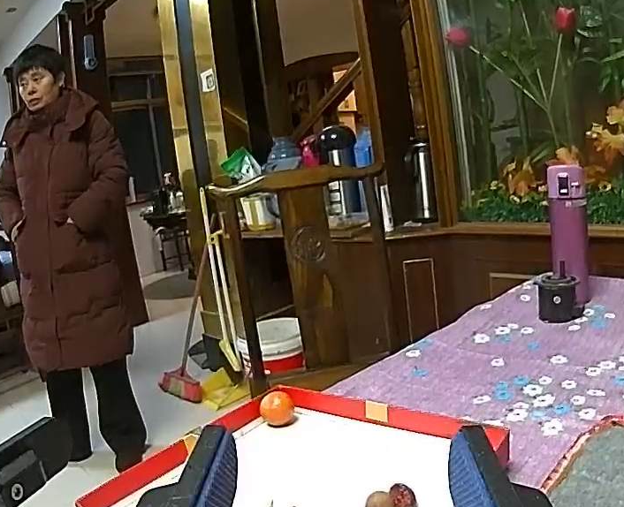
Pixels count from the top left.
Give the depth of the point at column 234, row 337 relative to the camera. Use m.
2.508 m

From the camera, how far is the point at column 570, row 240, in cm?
78.5 cm

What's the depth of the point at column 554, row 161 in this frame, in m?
1.548 m

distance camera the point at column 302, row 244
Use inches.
54.6 in

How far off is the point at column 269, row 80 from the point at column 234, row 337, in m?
1.228 m

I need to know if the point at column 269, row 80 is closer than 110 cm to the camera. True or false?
false

